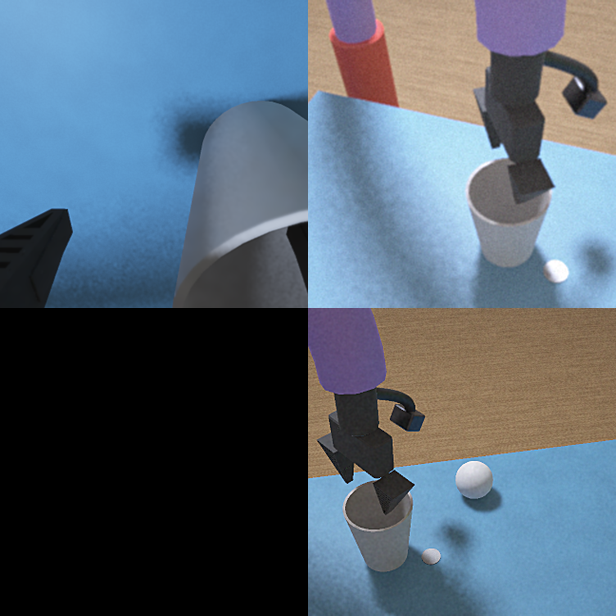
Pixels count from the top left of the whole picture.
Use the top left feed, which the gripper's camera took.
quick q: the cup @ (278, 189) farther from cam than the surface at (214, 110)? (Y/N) N
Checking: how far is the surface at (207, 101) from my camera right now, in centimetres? 15.3 centimetres.
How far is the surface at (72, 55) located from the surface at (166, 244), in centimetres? roughly 13.4 centimetres
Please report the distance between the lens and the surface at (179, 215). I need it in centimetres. Around 19.3 centimetres.
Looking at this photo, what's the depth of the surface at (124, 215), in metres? Roughly 0.197 metres from the viewpoint.
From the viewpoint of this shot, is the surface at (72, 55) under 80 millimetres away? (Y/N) N
